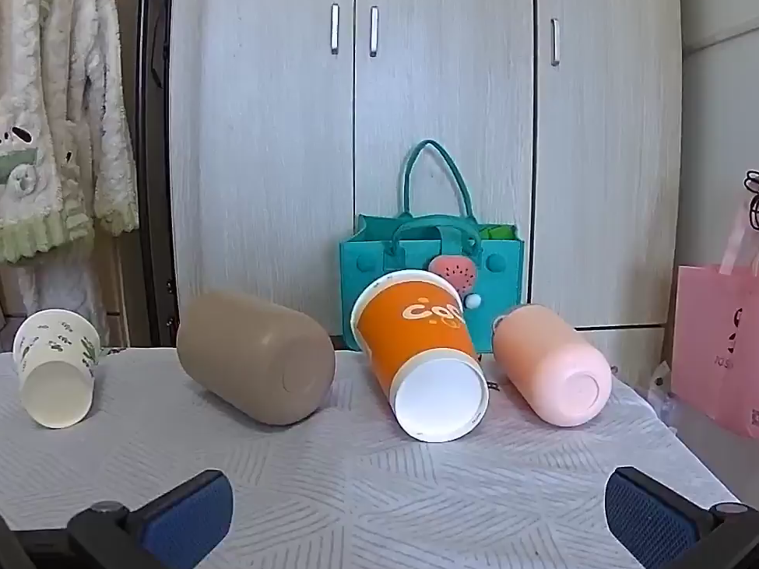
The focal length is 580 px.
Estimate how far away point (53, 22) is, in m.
0.688
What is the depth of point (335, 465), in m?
0.323
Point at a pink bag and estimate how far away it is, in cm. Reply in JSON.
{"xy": [736, 329], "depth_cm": 86.4}
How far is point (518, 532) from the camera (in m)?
0.267
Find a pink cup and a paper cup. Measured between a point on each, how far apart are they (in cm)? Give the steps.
Pink cup: at (558, 371), depth ≈ 35.9 cm
Paper cup: at (407, 318), depth ≈ 38.3 cm
Gap across the image ≈ 10.1 cm
Depth gap = 38.3 - 35.9 = 2.4 cm
Total distance = √(gap across the image² + depth gap²) = √(10.1² + 2.4²) = 10.4 cm
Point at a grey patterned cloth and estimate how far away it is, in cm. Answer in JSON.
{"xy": [363, 529], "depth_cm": 26.6}
